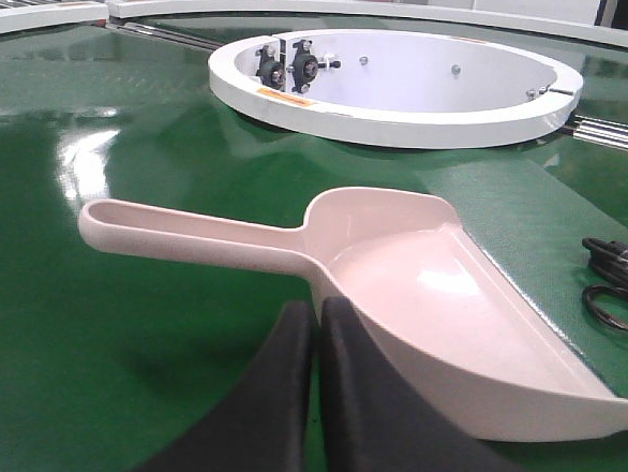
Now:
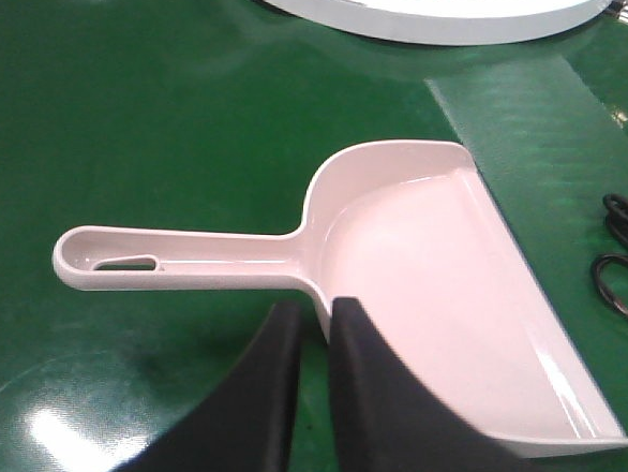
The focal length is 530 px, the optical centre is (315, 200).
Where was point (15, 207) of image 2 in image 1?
[29, 251]
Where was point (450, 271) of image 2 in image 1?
[446, 297]
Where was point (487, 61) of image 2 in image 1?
[462, 160]
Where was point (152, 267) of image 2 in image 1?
[164, 242]
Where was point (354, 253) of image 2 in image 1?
[351, 283]
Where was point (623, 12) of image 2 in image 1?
[576, 133]
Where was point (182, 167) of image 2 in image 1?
hidden
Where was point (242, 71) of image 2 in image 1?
[245, 165]
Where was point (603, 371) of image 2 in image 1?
[610, 376]
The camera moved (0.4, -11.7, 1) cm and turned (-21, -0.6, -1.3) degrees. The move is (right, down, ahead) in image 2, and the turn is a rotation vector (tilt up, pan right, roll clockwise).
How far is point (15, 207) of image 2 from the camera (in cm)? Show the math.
In image 1: (29, 251)
Lens distortion: small
Without the rotation = (29, 251) rotated by (21, 0.6, 1.3) degrees = (27, 46)
Parallax in y = 46 − 207 = -161 px
Pixels from centre = 46 − 200 = -154 px
Depth = (focal length × move down − pixels from centre × move ahead) / parallax = (530 × (-11.7) − (-154) × 1) / (-161) = (-6201 − (-154)) / (-161) = -6047 / (-161) = 37.6 cm
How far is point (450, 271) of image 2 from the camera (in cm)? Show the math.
In image 1: (446, 297)
Lens distortion: small
Without the rotation = (446, 297) rotated by (21, 0.6, 1.3) degrees = (452, 104)
Parallax in y = 104 − 271 = -167 px
Pixels from centre = 104 − 200 = -96 px
Depth = (focal length × move down − pixels from centre × move ahead) / parallax = (530 × (-11.7) − (-96) × 1) / (-167) = (-6201 − (-96)) / (-167) = -6105 / (-167) = 36.6 cm
